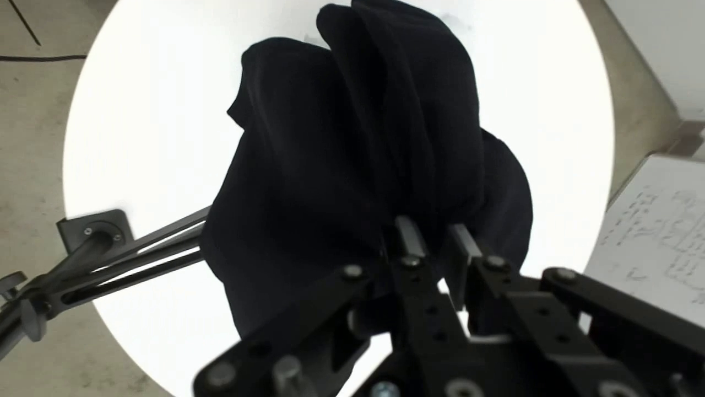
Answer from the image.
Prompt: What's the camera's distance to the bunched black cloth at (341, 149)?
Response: About 6.8 in.

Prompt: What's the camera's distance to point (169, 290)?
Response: About 22.3 in.

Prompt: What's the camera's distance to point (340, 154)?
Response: About 6.7 in.

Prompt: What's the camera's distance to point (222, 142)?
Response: About 21.6 in.

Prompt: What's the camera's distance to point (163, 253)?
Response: About 14.9 in.

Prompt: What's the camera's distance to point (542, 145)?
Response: About 25.2 in.

